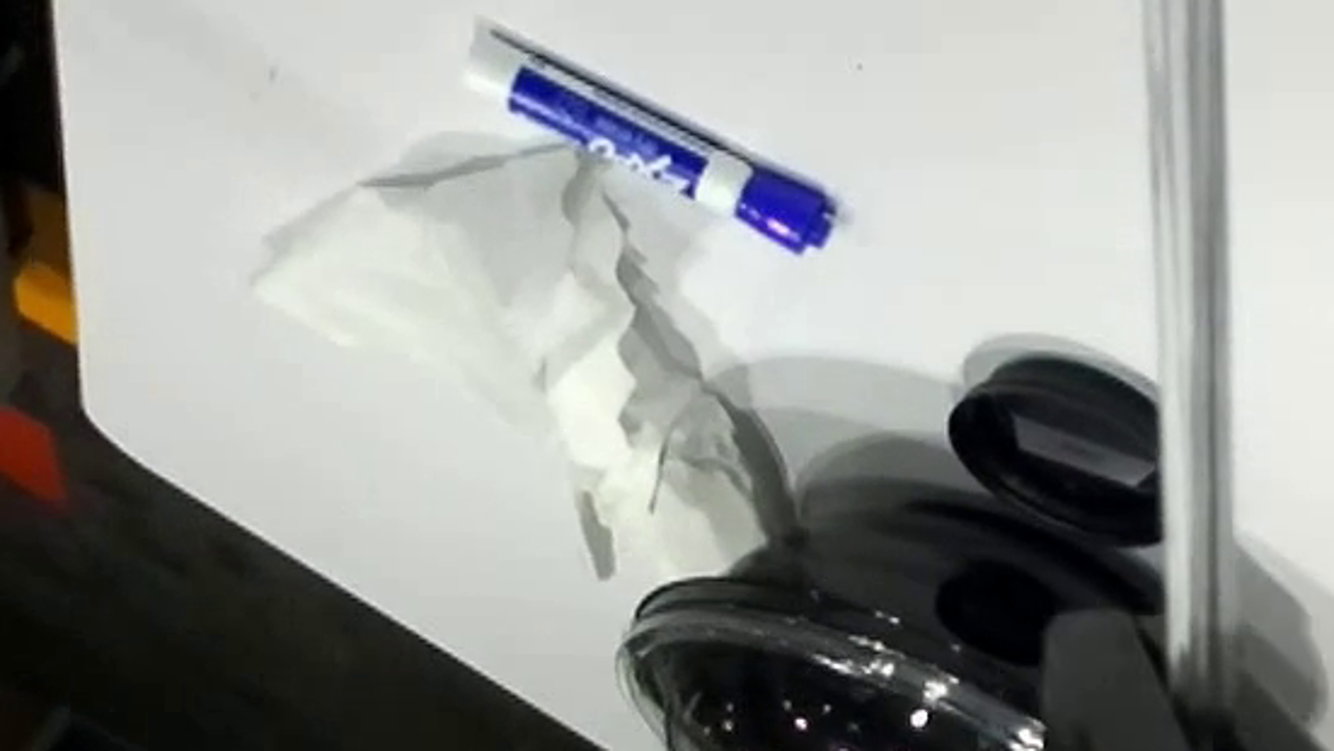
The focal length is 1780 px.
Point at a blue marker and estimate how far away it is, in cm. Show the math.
Pixel: (671, 153)
Opposite edges: (470, 55), (828, 231)
Size in the image = sqrt((828 - 470)^2 + (231 - 55)^2) = 399 px
Actual size: about 12.2 cm
Distance from the camera = focal length * actual size / size in the image = 1780 * 12.2 / 399 = 54.4 cm
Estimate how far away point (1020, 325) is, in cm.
54.1
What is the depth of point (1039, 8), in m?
0.425
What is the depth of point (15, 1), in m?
2.014
